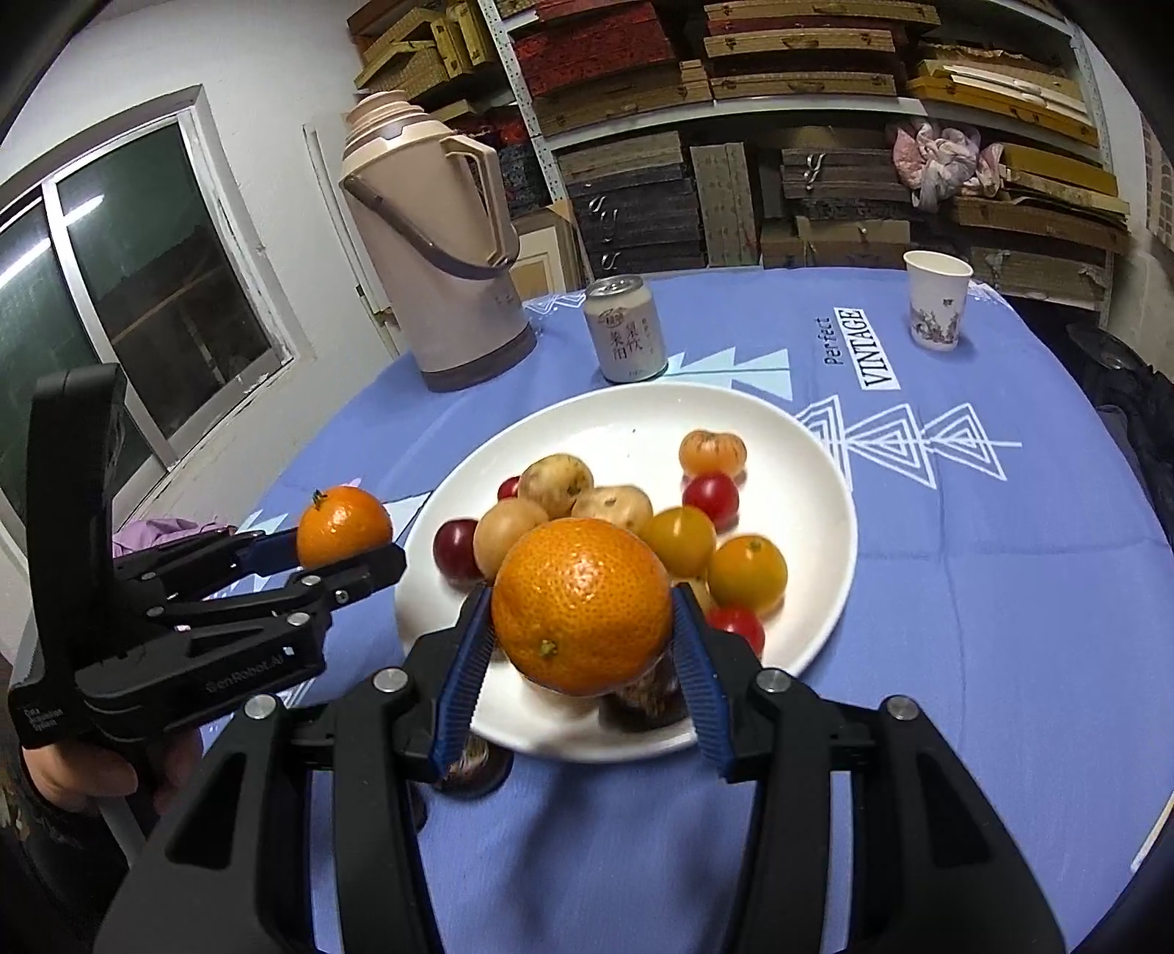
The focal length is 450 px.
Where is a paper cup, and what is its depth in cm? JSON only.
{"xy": [939, 279], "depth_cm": 26.9}
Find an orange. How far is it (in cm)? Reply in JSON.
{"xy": [580, 607], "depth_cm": 9.7}
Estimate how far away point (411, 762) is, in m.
0.059
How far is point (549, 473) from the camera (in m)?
0.255
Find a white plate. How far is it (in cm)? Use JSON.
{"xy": [625, 432], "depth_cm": 32.9}
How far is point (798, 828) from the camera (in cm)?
4.0
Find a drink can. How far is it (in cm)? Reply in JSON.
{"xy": [621, 310], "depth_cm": 36.1}
